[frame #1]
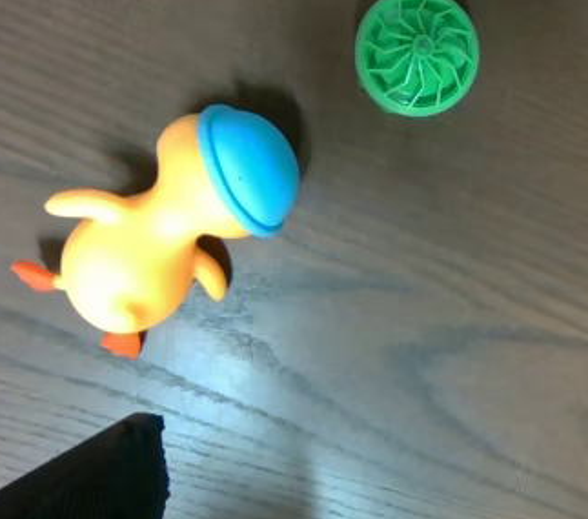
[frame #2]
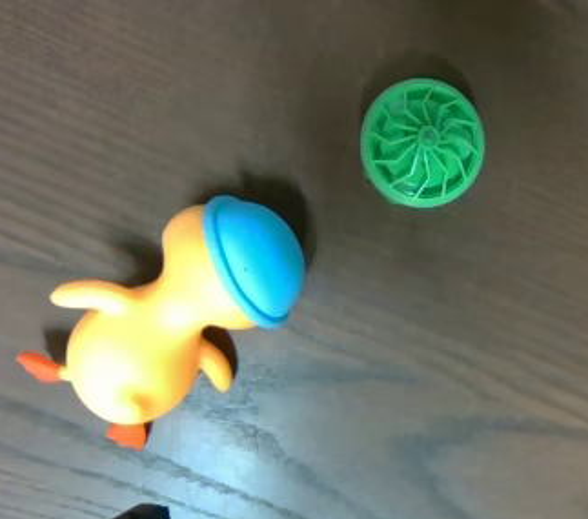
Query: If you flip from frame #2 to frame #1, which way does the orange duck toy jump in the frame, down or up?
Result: up
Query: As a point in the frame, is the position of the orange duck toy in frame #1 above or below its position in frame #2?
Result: above
